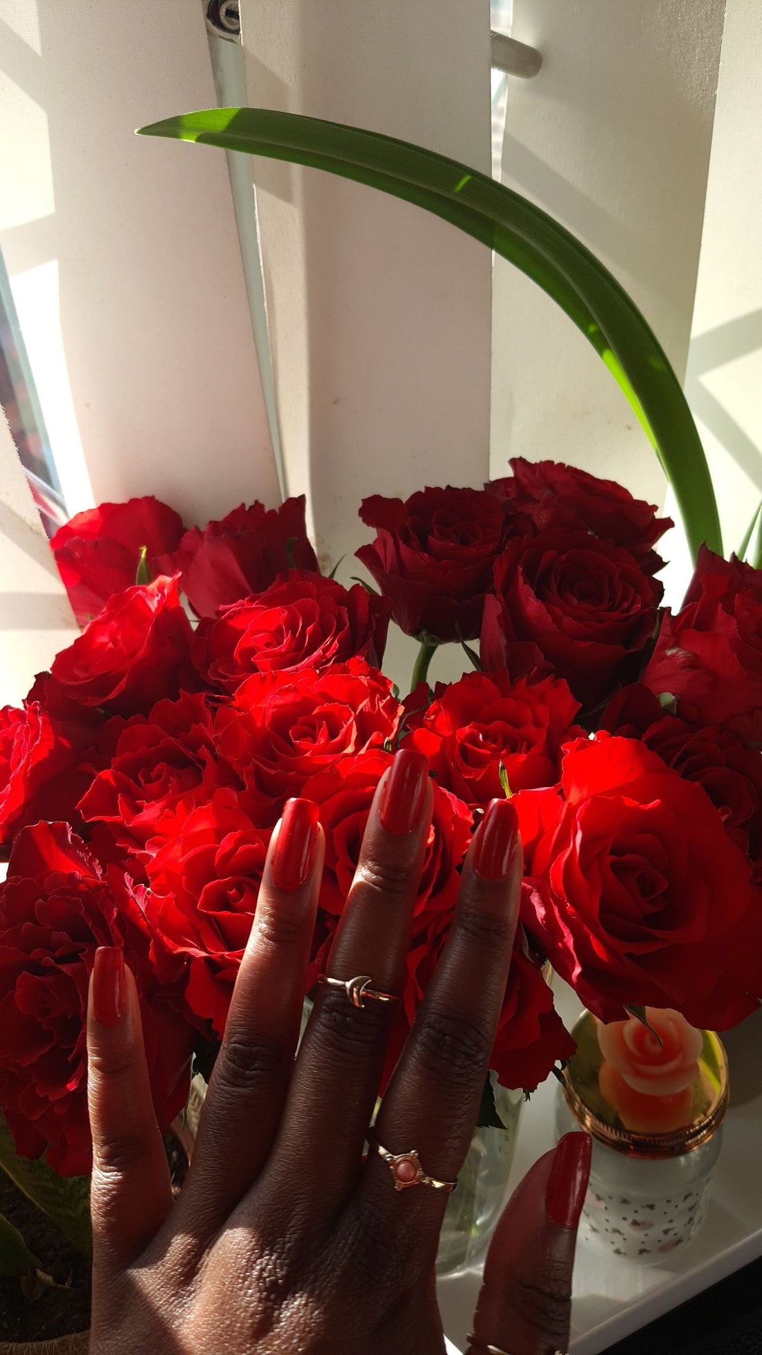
Can you estimate how long the carved rose candle is, in centimetres? No need to be exact. Reply in plain English.
At its longest, the carved rose candle measures roughly 10 cm.
I'd like to know the width of the gold jar lid. [centimetres] No need to be exact. Reply in plain English.
The gold jar lid is approximately 6 cm in width.
Looking at the carved rose candle, how wide is it, in centimetres? No need to be exact. Reply in plain English.
The carved rose candle is roughly 6 cm across.
